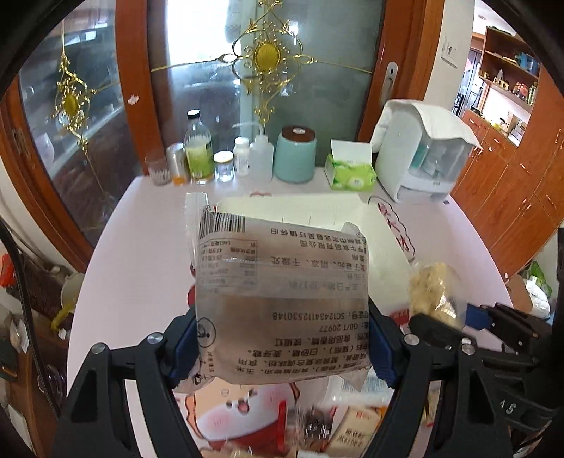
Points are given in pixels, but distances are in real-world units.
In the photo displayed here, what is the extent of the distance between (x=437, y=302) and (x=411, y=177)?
46.9 centimetres

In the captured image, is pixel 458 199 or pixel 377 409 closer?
pixel 377 409

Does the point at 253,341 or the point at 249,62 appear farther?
the point at 249,62

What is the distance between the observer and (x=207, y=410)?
0.23 metres

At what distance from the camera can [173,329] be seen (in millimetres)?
76

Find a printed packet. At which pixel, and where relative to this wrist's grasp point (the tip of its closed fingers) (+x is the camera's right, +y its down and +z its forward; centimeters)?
(282,299), offset (0.1, -1.1, -4.8)

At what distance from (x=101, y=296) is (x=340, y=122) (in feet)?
2.51

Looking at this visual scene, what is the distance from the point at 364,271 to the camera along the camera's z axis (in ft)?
0.32

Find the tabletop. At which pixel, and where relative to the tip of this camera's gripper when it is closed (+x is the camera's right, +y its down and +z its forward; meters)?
(141, 275), offset (-0.279, 0.038, 0.237)

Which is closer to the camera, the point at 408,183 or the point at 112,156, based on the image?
the point at 408,183

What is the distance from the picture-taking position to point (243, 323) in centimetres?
7.8

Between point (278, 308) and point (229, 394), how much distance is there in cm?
28.1

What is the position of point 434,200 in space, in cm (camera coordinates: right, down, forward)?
(50.8, -12.6, 57.9)

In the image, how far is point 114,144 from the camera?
120.8 centimetres

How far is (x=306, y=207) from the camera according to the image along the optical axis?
1.426 feet

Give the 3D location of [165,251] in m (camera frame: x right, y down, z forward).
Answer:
(-0.242, 0.026, 0.409)

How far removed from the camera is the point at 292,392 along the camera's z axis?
267 mm

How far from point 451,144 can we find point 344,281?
0.61 meters

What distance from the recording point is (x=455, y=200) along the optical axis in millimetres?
1641
